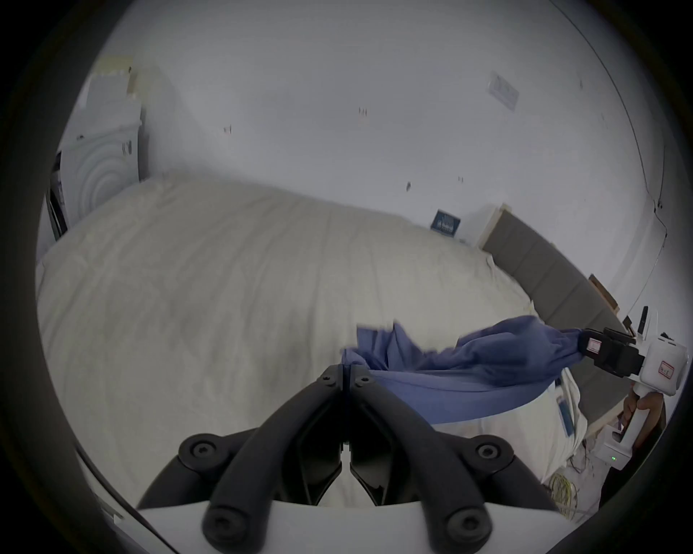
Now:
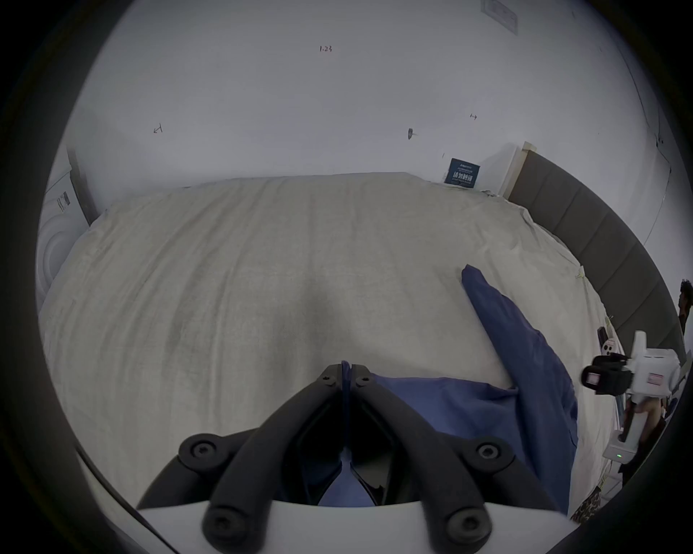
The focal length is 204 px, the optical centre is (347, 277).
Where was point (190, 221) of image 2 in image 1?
[245, 205]
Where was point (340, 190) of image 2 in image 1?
[348, 215]
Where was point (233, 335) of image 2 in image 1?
[274, 263]
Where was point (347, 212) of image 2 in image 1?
[350, 228]
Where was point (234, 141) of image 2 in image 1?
[282, 161]
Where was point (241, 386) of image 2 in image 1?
[274, 284]
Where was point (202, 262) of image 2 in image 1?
[256, 228]
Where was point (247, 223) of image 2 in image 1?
[286, 218]
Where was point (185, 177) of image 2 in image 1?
[236, 175]
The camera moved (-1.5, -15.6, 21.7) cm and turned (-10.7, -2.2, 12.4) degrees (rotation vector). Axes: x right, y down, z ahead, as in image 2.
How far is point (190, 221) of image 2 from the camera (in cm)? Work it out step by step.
In image 1: (245, 205)
Lens distortion: too large to triangulate
Depth ≈ 39.7 cm
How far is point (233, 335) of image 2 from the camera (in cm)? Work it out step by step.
In image 1: (274, 263)
Lens distortion: too large to triangulate
Depth ≈ 23.3 cm
